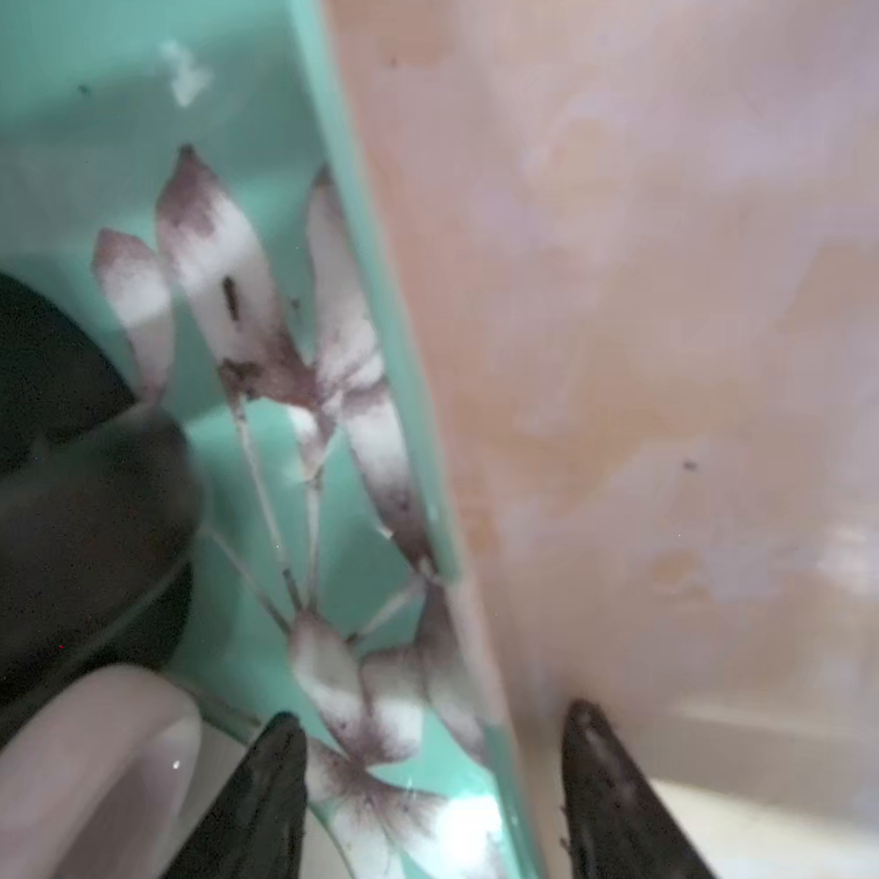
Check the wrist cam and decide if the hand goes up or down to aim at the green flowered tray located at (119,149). up
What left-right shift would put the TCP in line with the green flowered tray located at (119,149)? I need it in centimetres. 4.4 centimetres left
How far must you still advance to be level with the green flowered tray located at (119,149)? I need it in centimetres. 3.3 centimetres
